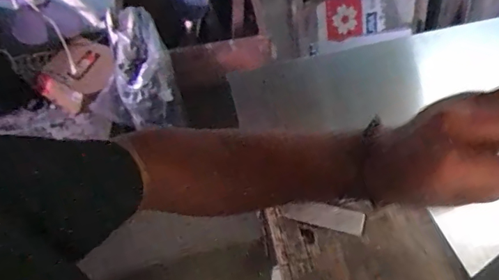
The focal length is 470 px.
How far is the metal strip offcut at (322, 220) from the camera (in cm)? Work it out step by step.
Opposite edges: (282, 206), (364, 225)
Actual size ≈ 14.7 cm
Apparent size = √((364 - 282)² + (225 - 206)²) = 84 px
Distance from the camera = focal length · actual size / apparent size = 470 · 14.7 / 84 = 82.2 cm
